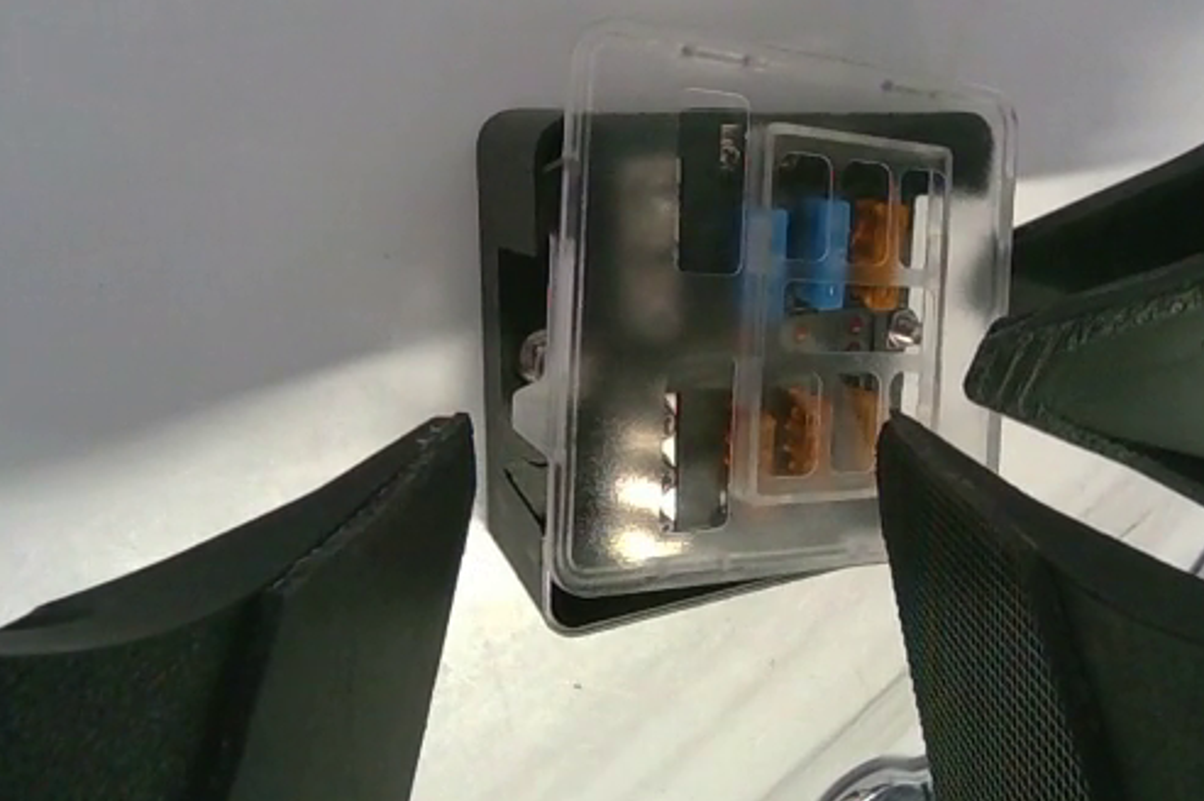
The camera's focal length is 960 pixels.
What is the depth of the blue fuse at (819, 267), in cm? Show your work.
Real span ≈ 1.8 cm
Endpoints: (819, 199), (819, 308)
Span in pixels = 308 - 199 = 109 px
Distance = focal length · real span / span in pixels = 960 · 1.8 / 109 = 15.9 cm
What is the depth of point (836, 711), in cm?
23.7
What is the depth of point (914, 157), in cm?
16.1
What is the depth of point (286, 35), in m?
0.148
